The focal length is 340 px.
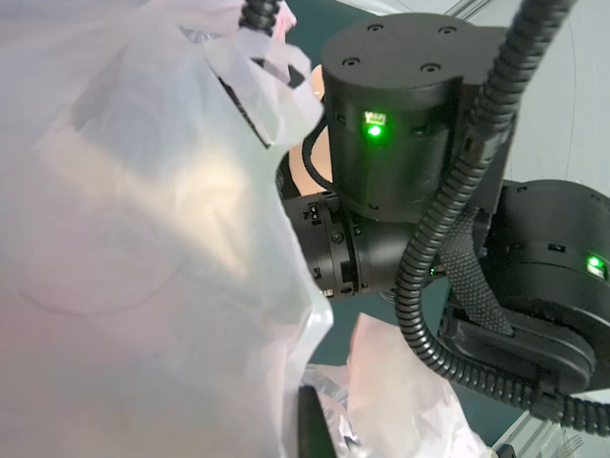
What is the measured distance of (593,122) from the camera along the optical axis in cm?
59.0

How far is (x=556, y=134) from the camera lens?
63.2 centimetres

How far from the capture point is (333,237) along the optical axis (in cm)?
17.8

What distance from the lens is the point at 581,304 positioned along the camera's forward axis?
126 mm

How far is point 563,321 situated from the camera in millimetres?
131

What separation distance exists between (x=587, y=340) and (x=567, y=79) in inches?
26.03

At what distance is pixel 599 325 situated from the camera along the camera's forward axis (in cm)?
12.6

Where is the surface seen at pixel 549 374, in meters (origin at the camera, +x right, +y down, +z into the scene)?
(0.095, 0.053, 0.136)

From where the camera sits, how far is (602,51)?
1.862 ft

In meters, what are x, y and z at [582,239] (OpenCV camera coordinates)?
(0.111, 0.004, 0.140)

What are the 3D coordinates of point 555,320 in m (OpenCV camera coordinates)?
(0.095, 0.032, 0.133)

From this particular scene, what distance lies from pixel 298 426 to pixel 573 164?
2.424 feet

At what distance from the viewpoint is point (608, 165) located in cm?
58.2

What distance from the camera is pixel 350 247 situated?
175 millimetres

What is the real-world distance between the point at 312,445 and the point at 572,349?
108mm
